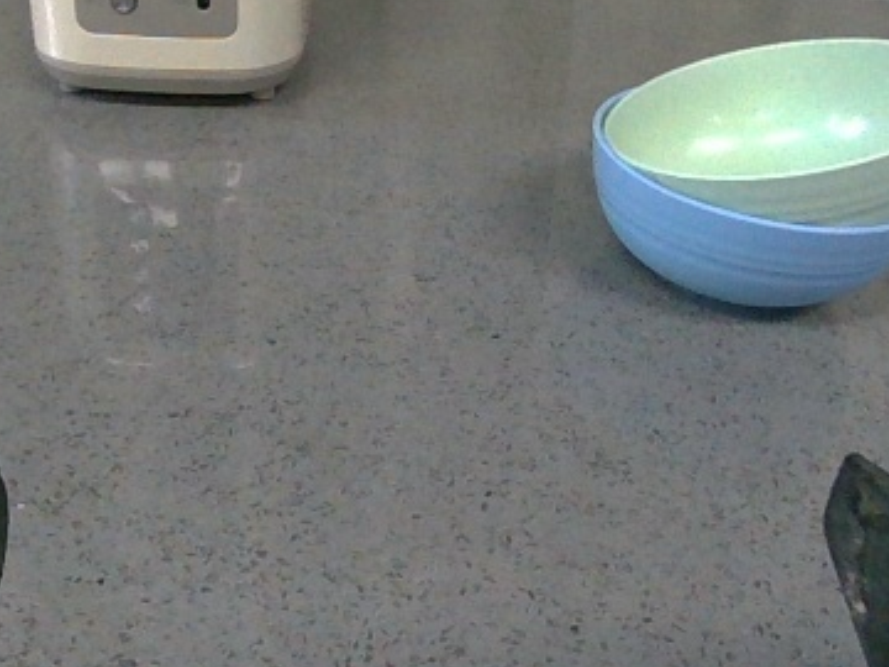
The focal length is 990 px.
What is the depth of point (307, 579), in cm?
27.6
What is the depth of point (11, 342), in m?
0.363
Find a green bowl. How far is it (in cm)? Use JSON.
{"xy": [823, 132], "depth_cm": 43.3}
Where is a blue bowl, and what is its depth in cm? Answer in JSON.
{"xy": [729, 255], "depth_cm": 36.0}
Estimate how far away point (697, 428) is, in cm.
33.6
